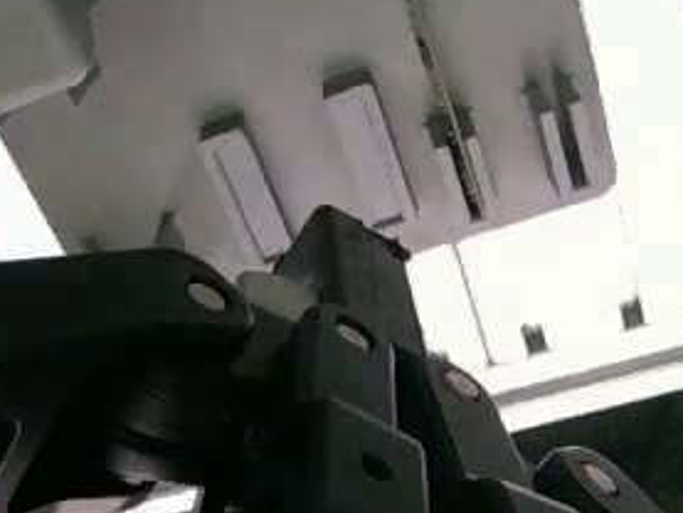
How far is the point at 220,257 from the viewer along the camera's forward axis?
0.379 meters

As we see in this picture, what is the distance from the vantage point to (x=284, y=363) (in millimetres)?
119

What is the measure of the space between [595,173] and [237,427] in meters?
0.253

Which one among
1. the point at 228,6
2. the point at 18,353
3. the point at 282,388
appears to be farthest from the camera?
the point at 228,6

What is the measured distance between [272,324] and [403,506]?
0.138ft

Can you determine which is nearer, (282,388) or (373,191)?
(282,388)

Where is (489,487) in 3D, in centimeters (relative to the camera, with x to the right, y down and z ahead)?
(1.6, 2.5, 10.4)

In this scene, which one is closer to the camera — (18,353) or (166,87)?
(18,353)

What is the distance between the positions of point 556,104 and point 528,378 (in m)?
0.124

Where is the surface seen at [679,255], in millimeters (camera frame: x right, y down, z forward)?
(131, 0, 389)

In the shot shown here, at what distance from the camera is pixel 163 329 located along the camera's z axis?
107 millimetres

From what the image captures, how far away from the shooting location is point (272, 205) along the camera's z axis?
36.1 cm

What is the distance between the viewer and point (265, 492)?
99 millimetres

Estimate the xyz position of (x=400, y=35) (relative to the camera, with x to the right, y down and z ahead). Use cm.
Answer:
(2.0, -7.5, 33.9)

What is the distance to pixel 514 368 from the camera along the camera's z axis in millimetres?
414

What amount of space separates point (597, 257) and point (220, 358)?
30.0 cm

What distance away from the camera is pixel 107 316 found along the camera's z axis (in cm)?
10.2

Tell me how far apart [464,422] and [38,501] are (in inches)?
2.04

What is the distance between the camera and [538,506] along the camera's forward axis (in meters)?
0.102

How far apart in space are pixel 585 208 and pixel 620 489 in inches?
10.53

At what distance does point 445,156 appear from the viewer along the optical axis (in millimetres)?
338

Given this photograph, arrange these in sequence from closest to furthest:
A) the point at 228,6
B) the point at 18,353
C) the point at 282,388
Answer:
the point at 18,353 < the point at 282,388 < the point at 228,6

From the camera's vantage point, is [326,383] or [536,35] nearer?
[326,383]
